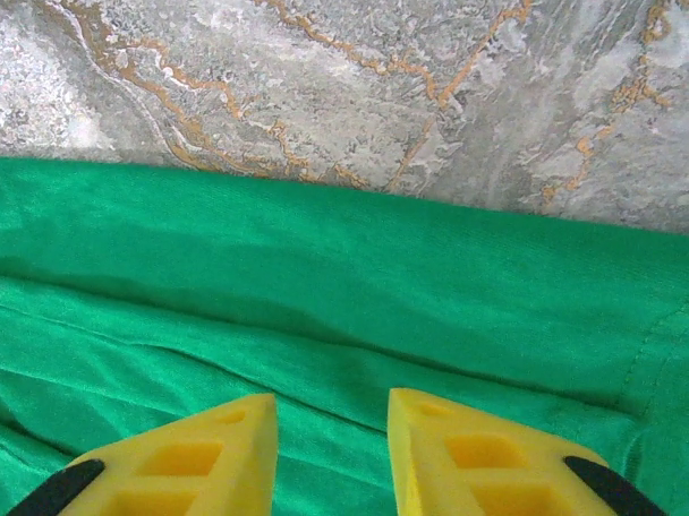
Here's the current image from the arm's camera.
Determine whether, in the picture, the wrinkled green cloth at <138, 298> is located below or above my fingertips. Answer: above
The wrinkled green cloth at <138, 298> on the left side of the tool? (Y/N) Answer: Y
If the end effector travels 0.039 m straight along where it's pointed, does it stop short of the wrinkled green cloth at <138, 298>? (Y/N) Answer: Y
